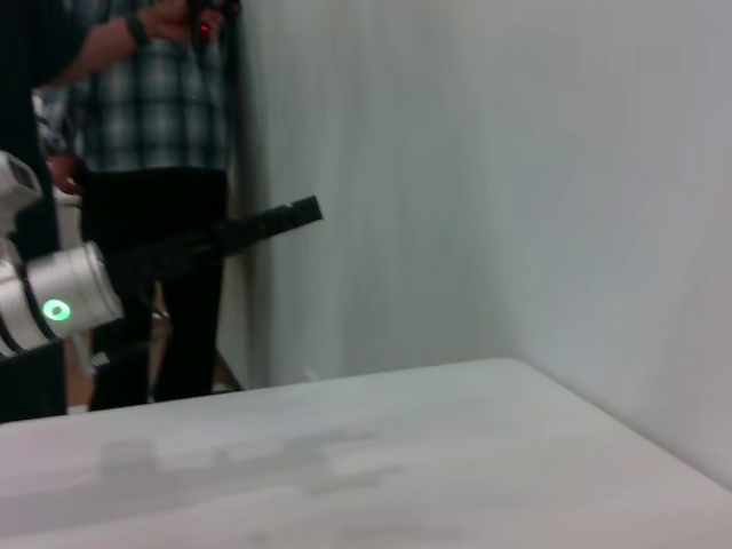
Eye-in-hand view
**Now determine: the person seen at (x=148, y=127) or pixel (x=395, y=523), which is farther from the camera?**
Probably the person seen at (x=148, y=127).

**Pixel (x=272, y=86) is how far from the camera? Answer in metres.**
Somewhere near 1.611 metres.

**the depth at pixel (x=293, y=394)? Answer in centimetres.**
That's 72.2 centimetres.

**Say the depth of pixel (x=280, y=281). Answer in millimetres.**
1704 millimetres or so.

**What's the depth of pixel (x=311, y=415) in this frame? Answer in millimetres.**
Looks like 678 millimetres.

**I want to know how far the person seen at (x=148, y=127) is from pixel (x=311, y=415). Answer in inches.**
My estimate is 40.1 inches.

